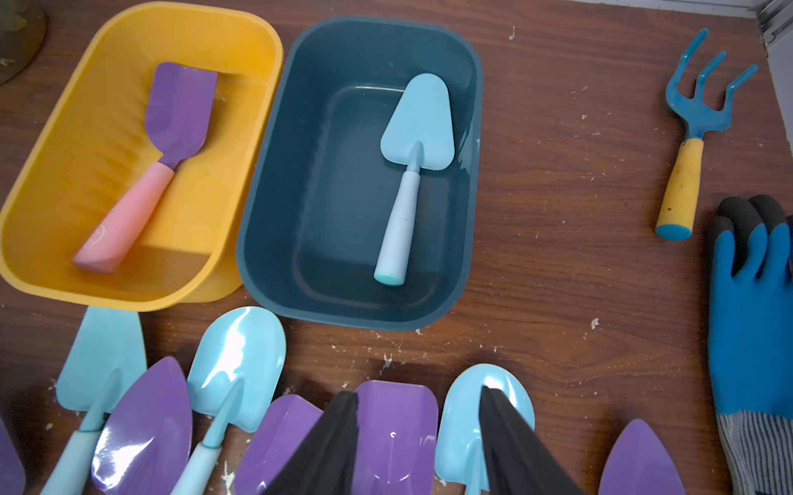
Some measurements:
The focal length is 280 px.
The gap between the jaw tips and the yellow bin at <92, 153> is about 34.9 centimeters.
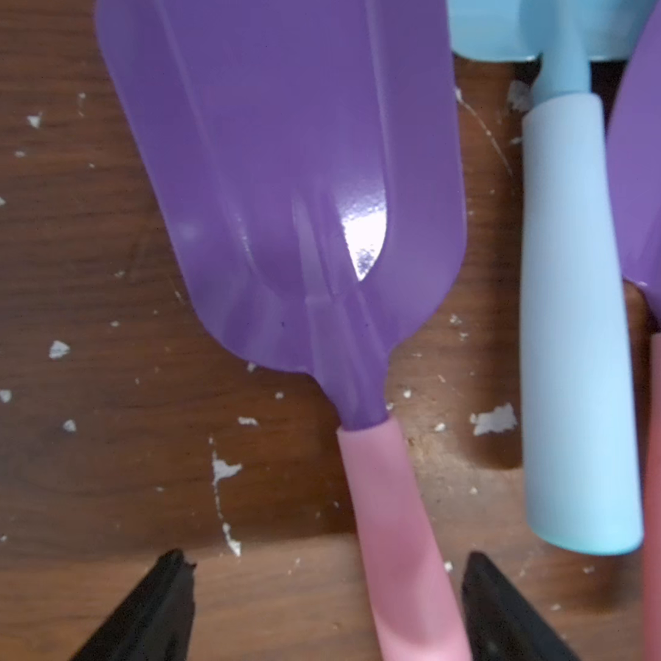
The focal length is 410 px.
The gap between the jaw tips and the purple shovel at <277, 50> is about 11.1 centimeters.
